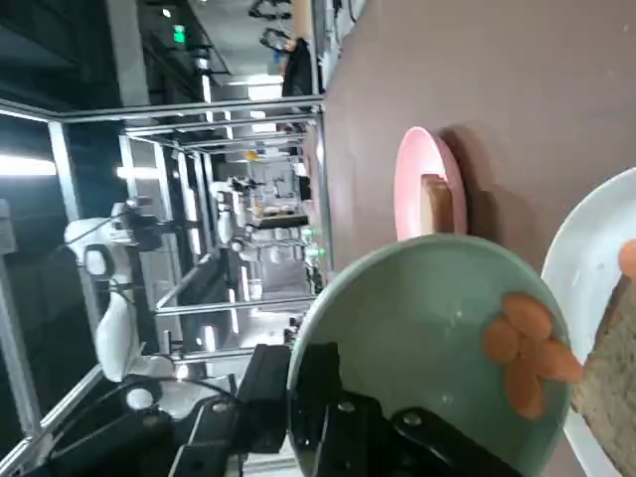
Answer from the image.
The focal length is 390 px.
Input: From this vantage point, how far off is the bread slice at column 618, row 369? Reply in plain English.
Output: Approximately 17.9 centimetres.
Input: What's the depth to the spot at pixel column 178, row 395? Reply in plain English.
Output: 114.9 centimetres, roughly.
Input: Find the distance between the tipped bowl at column 417, row 319 and the bread slice at column 618, row 369. Reply in plain English.
Output: About 10.0 centimetres apart.
Input: What depth would a depth sensor at the camera report for the spot at pixel column 319, row 34? Reply in plain English.
Output: Estimated at 154.9 centimetres.
Input: Between the spot at pixel column 327, row 25 and the tipped bowl at column 417, row 319, which is further from where the shot was taken? Reply in plain English.
Output: The spot at pixel column 327, row 25 lies farther out.
Input: Which is further into the scene, the spot at pixel column 381, row 59 or the spot at pixel column 22, row 370? Reply in plain English.
Output: The spot at pixel column 22, row 370 is farther.
Input: How far is the spot at pixel column 325, row 183 from where the picture was taken? Reply in plain English.
Output: It's roughly 225.4 centimetres from the lens.
Input: does the spot at pixel column 536, row 239 exceed 14 centimetres in distance from the camera
(Y/N)
Output: Y
